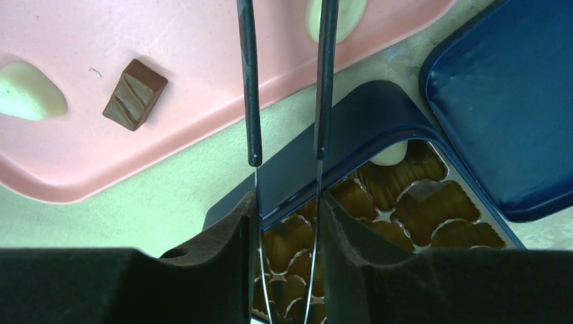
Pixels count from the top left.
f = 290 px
1. Is the pink tray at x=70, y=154 left or right of the robot hand?
left
2. Within 5 cm, is the end effector aimed at the chocolate at x=140, y=87? Return a boolean.
false
3. How far is the chocolate at x=140, y=87 beyond where the jaws currently end, along the gripper axis in centimeters? Roughly is fine.
5 cm
4. Estimate how much forward motion is left before the fingertips draw even with the pink tray. [centimeters] Roughly is fine.
5 cm
